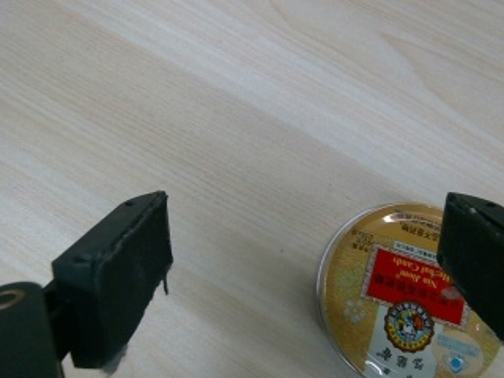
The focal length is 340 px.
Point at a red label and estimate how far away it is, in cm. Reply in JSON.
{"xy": [407, 279], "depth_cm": 12.2}
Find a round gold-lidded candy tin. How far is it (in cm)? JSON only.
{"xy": [407, 331], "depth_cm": 11.8}
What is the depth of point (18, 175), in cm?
15.2
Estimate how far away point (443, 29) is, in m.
0.177
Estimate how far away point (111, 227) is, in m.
0.074
